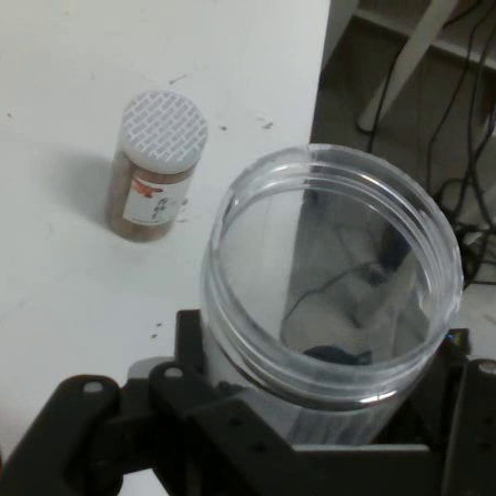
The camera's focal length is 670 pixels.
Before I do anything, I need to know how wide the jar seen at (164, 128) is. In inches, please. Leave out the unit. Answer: 2.3
